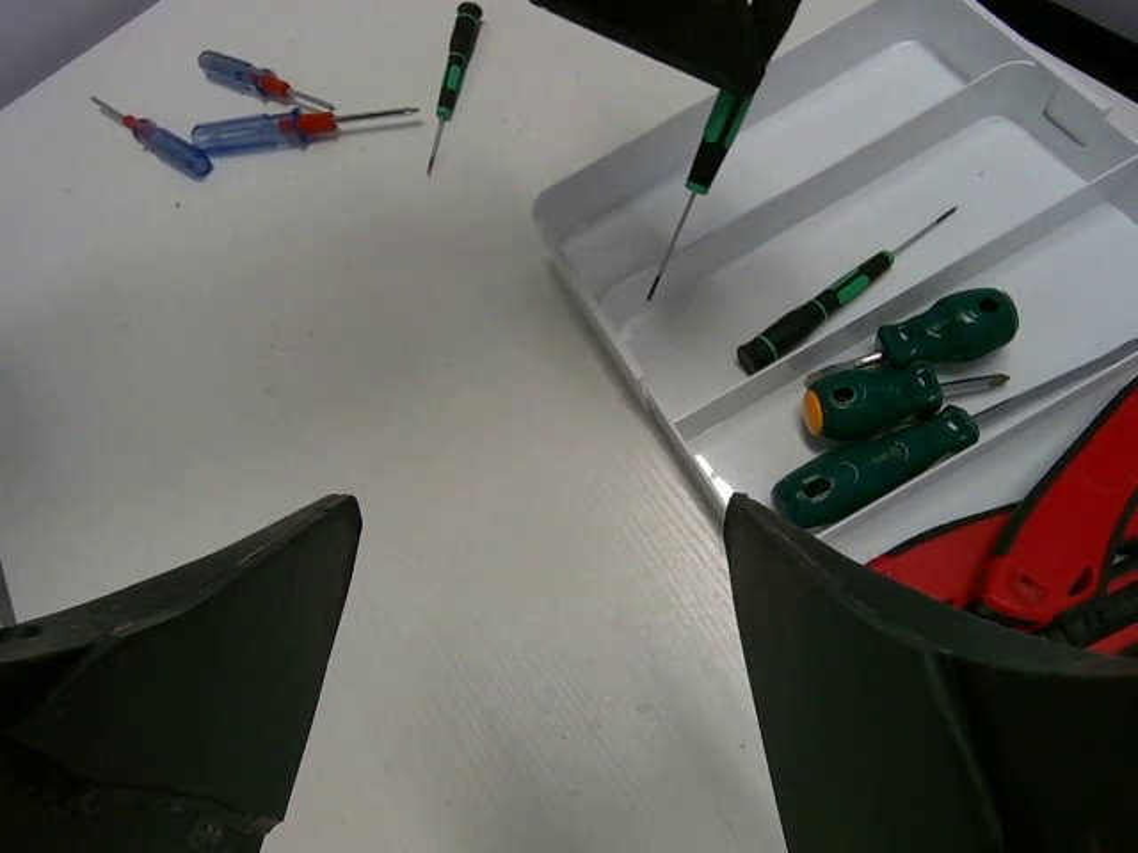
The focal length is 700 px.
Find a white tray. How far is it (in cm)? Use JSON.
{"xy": [907, 114], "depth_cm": 40.5}
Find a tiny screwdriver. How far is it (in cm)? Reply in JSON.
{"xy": [187, 159], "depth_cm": 52.7}
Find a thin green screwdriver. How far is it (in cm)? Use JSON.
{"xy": [729, 111], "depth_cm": 25.2}
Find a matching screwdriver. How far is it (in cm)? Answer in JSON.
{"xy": [223, 70], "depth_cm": 54.8}
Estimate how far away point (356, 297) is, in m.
0.453
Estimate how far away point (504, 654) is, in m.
0.347
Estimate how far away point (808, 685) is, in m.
0.101
